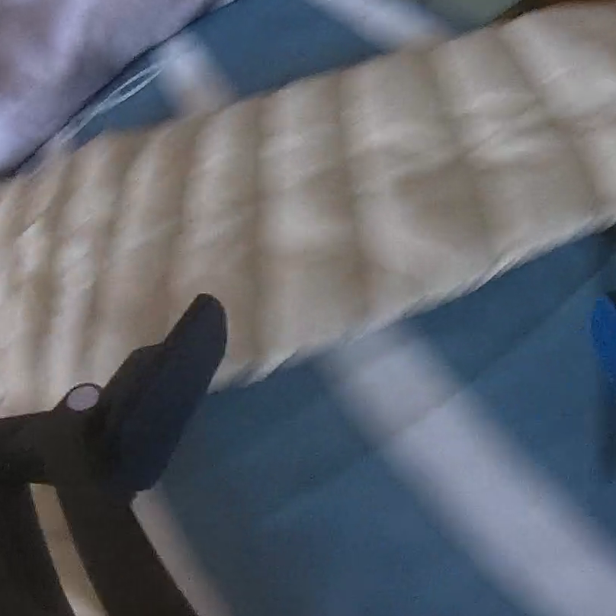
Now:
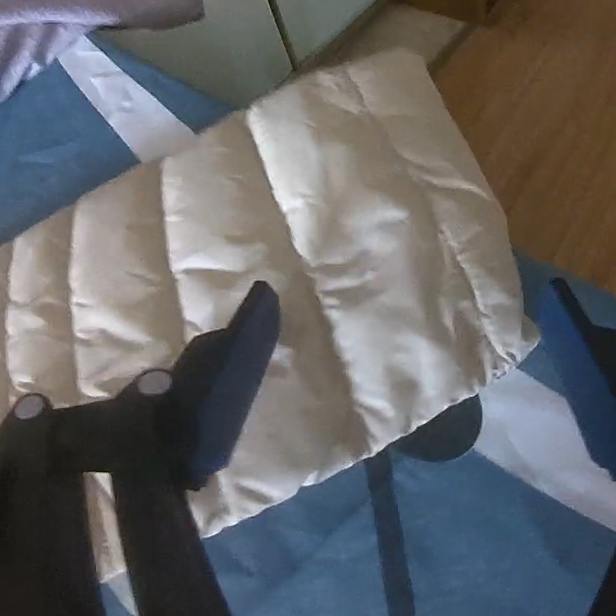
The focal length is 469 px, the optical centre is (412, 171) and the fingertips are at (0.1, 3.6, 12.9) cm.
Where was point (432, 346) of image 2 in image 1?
out of view
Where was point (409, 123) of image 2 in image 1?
out of view
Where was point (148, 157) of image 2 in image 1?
[407, 48]
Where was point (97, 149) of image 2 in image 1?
[344, 42]
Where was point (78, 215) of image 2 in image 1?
[362, 70]
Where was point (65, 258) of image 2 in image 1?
[346, 100]
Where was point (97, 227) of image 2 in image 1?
[383, 79]
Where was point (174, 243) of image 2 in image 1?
[459, 93]
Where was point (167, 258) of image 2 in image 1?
[450, 104]
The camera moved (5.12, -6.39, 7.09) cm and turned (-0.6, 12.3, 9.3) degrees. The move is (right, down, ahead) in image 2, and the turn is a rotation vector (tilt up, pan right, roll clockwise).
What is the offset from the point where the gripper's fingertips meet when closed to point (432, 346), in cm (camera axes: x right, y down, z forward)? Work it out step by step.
In image 1: out of view, so can't triangulate
Depth ~ 11.0 cm
Right of the camera ~ 0.5 cm
Down from the camera ~ 4.3 cm
From the fingertips = (right, down, depth) - fingertips = (0.5, 4.3, 11.0) - (0.1, 3.6, 12.9) = (0.4, 0.7, -1.9) cm
Between the fingers? yes
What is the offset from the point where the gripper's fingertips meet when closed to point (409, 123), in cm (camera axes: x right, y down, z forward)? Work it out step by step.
In image 1: out of view, so can't triangulate
Depth ~ 14.9 cm
Right of the camera = (x - centre x) * depth / focal length = (409 - 412) * 14.9 / 469 = -0.1 cm
Down from the camera = (y - centre y) * depth / focal length = (123 - 171) * 14.9 / 469 = -1.5 cm
From the fingertips = (right, down, depth) - fingertips = (-0.1, -1.5, 14.9) - (0.1, 3.6, 12.9) = (-0.2, -5.1, 2.0) cm
Between the fingers? no
